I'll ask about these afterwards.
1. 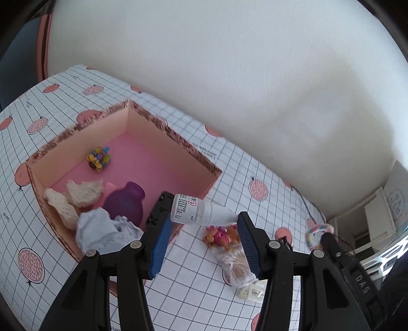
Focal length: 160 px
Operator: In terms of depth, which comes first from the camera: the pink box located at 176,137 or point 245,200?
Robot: the pink box located at 176,137
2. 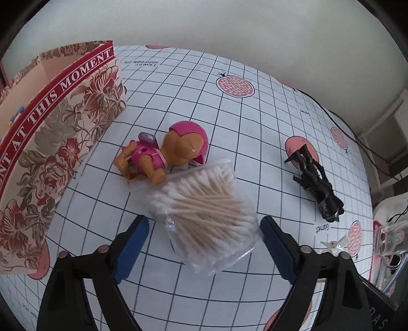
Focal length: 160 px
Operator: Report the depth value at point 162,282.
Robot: 100 mm
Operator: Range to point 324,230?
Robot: 145 mm
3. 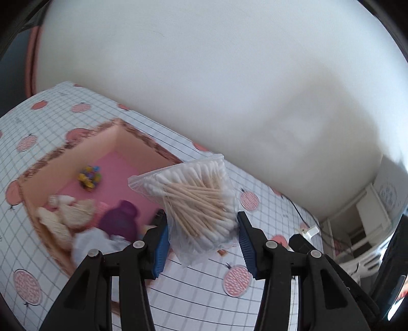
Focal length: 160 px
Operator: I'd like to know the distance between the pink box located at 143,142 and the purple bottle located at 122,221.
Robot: 148 mm
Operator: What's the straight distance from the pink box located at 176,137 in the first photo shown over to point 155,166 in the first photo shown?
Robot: 81 mm
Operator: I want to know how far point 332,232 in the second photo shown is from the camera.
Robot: 146 mm
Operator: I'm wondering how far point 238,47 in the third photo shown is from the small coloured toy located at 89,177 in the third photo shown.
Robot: 455 mm
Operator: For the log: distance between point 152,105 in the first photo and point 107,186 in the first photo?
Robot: 292 mm
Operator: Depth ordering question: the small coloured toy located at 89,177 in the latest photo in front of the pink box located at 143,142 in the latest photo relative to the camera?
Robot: yes
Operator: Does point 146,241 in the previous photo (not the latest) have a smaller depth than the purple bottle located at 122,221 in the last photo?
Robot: yes
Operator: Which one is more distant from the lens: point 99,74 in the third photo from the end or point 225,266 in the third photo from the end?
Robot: point 99,74 in the third photo from the end
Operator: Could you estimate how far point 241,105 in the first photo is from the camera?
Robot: 418 mm
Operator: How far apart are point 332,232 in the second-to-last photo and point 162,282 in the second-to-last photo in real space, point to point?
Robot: 212 mm
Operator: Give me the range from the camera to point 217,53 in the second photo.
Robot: 293 mm
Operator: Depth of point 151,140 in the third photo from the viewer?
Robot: 261 mm
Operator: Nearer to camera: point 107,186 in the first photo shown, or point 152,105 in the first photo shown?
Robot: point 107,186 in the first photo shown
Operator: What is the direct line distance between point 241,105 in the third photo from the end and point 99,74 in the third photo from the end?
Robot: 526 mm
